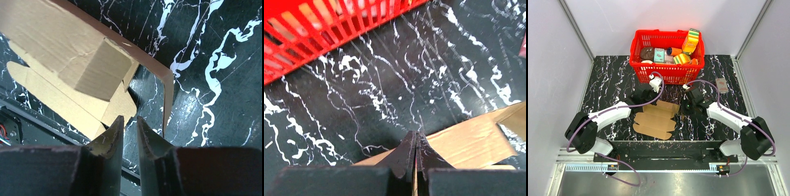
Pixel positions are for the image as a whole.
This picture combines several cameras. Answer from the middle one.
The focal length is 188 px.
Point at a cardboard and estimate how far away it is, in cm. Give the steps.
Pixel: (475, 140)
Endpoints: (487, 113), (505, 158)
Size in pixels = √((505 − 487)² + (158 − 113)²) = 48 px
Actual size ≈ 4.9 cm
Distance = focal length × actual size ÷ size in pixels = 188 × 4.9 ÷ 48 = 19.2 cm
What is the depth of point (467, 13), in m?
0.323
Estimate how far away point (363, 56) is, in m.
0.293
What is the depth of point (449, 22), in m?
0.317
